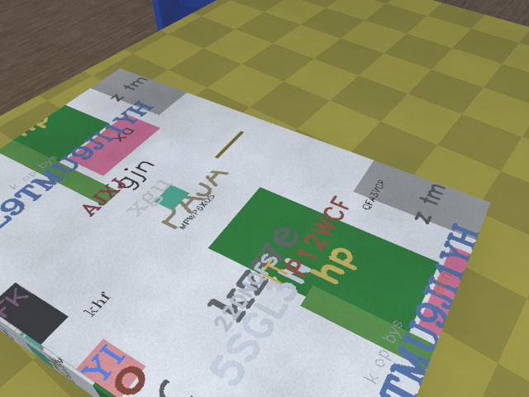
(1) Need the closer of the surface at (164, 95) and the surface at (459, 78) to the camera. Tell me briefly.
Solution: Looks like the surface at (164, 95).
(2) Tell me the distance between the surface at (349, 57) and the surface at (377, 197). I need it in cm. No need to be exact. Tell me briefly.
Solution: They're about 14 centimetres apart.
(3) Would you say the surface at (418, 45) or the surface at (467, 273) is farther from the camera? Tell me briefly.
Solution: The surface at (418, 45) is deeper.
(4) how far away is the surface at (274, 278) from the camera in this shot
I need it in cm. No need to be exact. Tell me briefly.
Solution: Roughly 18 centimetres.
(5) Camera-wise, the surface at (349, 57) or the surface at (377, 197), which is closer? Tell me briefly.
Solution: The surface at (377, 197), it seems.
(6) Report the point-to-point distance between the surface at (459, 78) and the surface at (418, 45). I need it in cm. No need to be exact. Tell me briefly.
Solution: I get 4 centimetres.
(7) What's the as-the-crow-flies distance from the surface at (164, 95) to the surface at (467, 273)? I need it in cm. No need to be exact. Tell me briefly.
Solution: approx 17 centimetres
